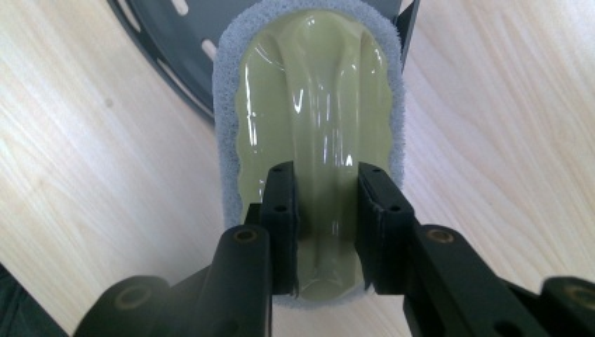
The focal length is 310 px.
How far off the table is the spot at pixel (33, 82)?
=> 0 cm
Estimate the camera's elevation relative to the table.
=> 23 cm
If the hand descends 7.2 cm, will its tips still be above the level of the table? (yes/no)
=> yes
